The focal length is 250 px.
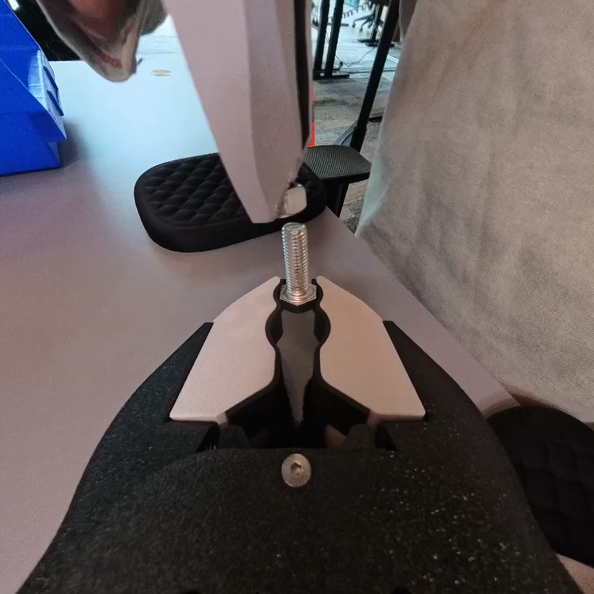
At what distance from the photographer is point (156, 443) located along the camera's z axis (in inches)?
2.30

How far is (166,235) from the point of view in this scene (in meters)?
0.205

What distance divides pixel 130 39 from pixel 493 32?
0.181 meters

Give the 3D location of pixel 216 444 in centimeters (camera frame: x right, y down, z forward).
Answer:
(-2.0, 3.7, 6.3)

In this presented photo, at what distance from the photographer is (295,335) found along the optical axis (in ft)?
0.593

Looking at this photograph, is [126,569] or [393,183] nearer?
[126,569]

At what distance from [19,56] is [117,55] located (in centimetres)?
40.8

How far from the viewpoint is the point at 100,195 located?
24.6 centimetres

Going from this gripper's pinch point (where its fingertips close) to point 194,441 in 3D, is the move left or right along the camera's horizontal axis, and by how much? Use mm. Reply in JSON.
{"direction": "left", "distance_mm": 24}

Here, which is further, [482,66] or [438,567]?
[482,66]

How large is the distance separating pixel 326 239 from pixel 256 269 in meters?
0.078

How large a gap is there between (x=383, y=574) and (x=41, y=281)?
0.255 meters

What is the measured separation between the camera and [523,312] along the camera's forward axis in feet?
0.515

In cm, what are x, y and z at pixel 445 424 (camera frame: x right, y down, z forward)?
(3.6, 3.1, 6.1)

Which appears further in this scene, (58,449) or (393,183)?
(393,183)

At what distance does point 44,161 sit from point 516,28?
1.265 feet

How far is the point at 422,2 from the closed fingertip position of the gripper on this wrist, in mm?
204

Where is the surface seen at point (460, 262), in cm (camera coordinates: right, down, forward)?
(11.5, -2.4, 17.5)

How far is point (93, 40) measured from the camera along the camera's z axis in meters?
0.082

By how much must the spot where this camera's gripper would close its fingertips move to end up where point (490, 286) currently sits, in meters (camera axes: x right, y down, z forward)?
(0.128, 0.001, 0.021)

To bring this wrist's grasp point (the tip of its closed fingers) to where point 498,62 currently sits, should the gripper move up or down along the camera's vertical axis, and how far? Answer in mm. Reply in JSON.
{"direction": "up", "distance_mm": 120}

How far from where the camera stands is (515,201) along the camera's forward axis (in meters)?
0.140

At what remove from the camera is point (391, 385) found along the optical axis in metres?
0.071

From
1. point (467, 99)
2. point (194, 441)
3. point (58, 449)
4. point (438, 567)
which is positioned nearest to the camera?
point (438, 567)

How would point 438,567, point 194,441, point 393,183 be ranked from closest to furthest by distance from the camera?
point 438,567, point 194,441, point 393,183

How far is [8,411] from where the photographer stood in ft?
0.447

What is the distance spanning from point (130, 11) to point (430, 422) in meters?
0.139
